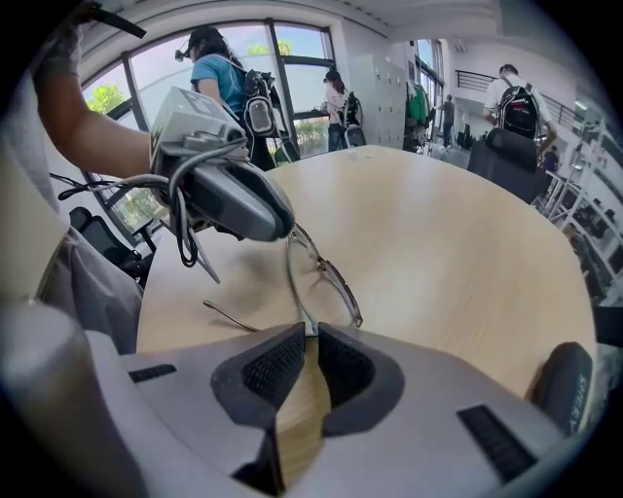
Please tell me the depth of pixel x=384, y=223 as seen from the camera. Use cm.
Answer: 21cm
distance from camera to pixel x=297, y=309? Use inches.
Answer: 6in
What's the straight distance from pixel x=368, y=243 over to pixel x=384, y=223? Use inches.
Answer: 2in
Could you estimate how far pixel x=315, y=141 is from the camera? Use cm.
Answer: 197cm
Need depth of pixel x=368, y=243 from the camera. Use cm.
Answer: 19cm
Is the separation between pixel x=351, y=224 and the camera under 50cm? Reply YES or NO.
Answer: YES
